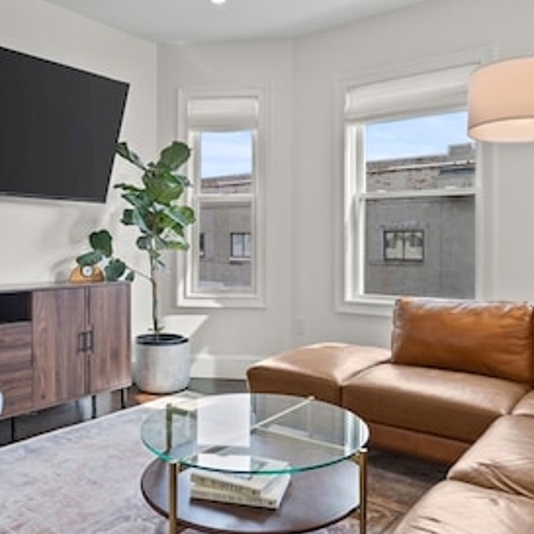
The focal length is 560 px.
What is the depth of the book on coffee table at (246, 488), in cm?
178.4
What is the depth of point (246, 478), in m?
1.770
